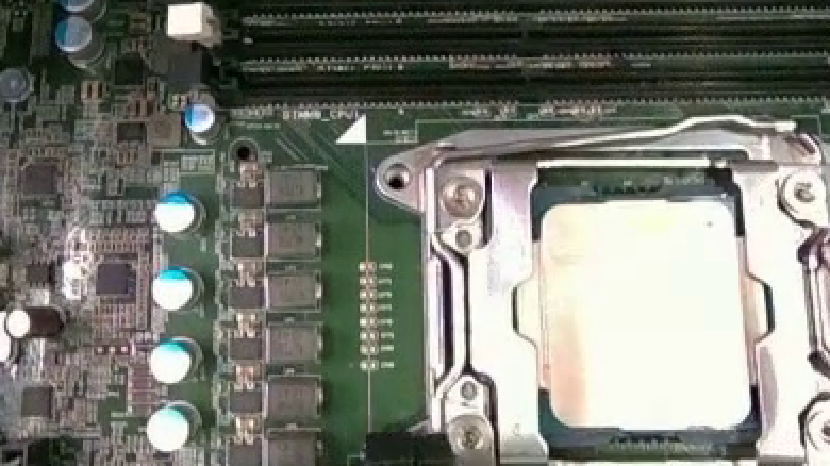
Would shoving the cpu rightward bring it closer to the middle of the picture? no
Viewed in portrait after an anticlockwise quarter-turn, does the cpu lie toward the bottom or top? top
